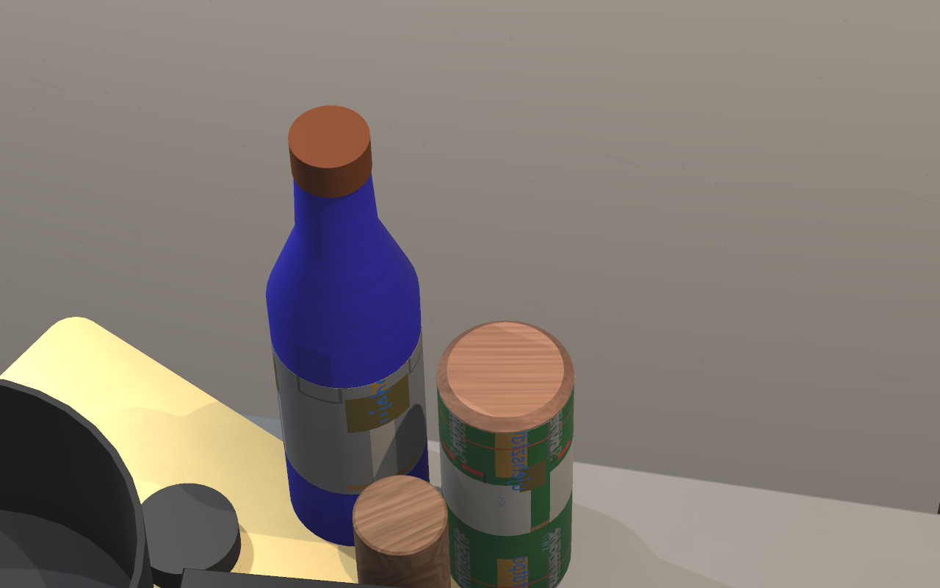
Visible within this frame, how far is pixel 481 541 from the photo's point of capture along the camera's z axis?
116.0cm

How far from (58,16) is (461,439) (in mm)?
552

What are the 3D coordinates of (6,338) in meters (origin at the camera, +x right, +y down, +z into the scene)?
(-0.293, 0.028, 1.829)

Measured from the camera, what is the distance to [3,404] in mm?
1166

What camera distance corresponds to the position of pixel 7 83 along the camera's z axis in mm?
1626

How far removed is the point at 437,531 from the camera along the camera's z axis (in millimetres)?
1117

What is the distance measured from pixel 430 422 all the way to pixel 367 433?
66.2 centimetres

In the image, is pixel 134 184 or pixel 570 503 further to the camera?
pixel 134 184

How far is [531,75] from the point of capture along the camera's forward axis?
1.537 meters

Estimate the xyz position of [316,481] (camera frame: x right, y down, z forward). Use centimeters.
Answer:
(-6.3, 7.7, 118.6)

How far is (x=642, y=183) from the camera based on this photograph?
1.591m

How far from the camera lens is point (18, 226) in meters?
1.732

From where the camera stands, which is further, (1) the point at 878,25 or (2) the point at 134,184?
(2) the point at 134,184

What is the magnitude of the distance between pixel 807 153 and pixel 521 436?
1.617 ft

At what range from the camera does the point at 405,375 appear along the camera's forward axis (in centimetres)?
113.9

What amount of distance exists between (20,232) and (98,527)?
0.563 m

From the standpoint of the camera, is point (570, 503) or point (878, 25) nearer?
point (570, 503)
